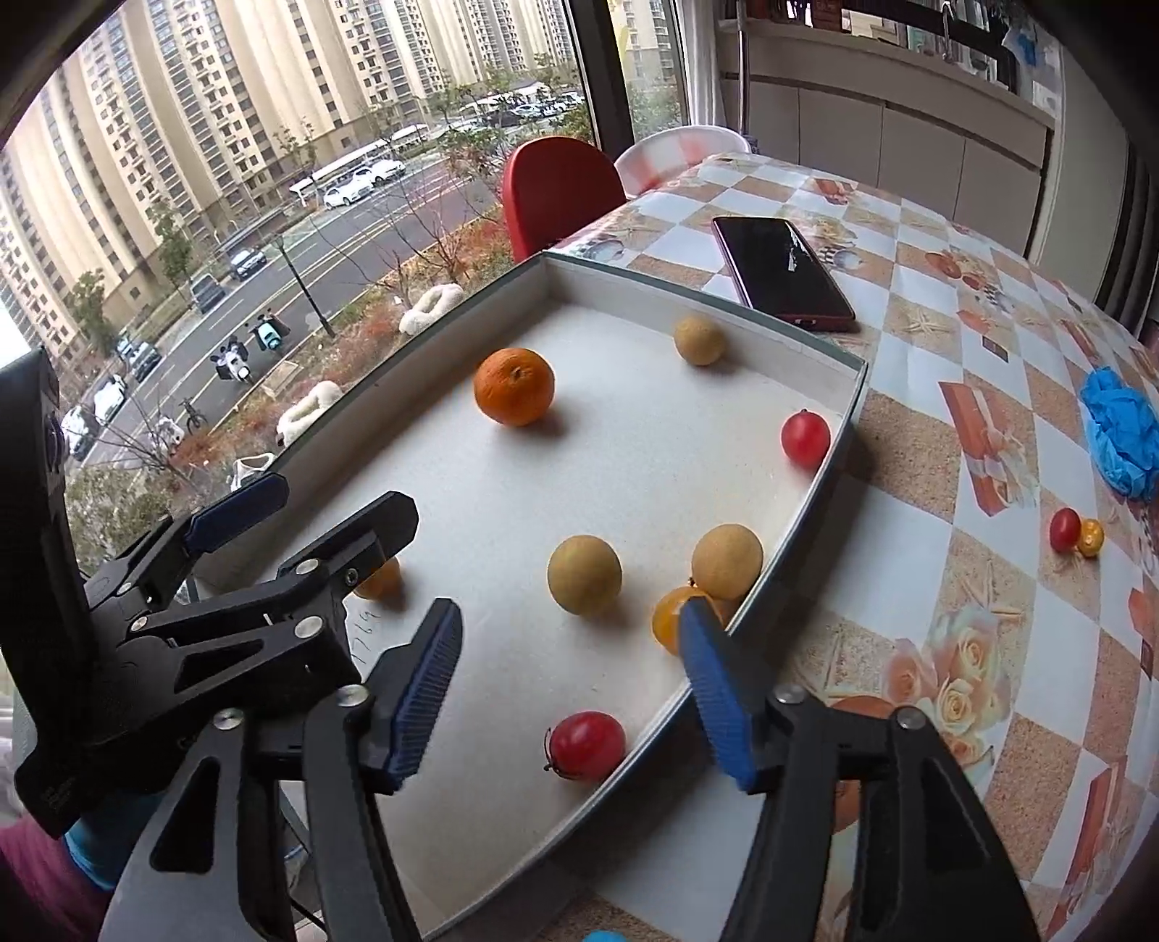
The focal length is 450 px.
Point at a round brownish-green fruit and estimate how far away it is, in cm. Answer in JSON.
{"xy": [585, 577], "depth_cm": 14.2}
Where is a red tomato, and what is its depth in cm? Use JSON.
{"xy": [585, 747], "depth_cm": 11.5}
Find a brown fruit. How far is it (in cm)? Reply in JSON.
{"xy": [697, 338], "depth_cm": 20.7}
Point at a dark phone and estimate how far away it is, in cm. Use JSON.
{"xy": [779, 276], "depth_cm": 25.4}
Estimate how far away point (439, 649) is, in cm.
9.5
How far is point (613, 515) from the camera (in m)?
0.181
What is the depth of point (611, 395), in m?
0.219
